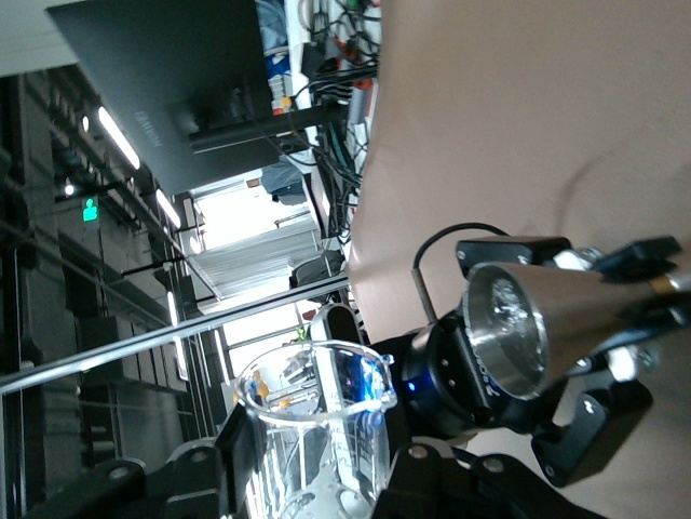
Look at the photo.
Would pixel (382, 92) be farther from the viewpoint than pixel (402, 416)? Write 1 for yes and 0 for no.

1

Who's closer to the camera, pixel (283, 119) or pixel (634, 141)? Reply in plain English.

That would be pixel (634, 141).

Is pixel (571, 104) further away from the camera than pixel (244, 446)? Write 1 for yes and 0 for no.

1

